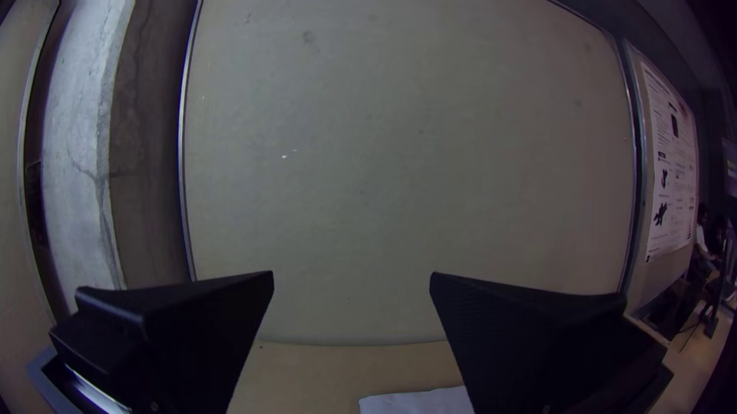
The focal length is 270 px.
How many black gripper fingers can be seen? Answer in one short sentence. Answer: There are two black gripper fingers.
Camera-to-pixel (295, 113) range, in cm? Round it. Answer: 56 centimeters
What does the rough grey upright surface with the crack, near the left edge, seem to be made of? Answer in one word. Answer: Concrete
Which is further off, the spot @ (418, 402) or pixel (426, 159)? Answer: Pixel (426, 159)
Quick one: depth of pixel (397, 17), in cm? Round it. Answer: 52 centimeters
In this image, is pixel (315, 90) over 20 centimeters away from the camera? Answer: Yep
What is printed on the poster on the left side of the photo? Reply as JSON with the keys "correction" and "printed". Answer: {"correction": "The poster is on the right side of the photo, not the left.", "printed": "lines of text and some dark pictures"}
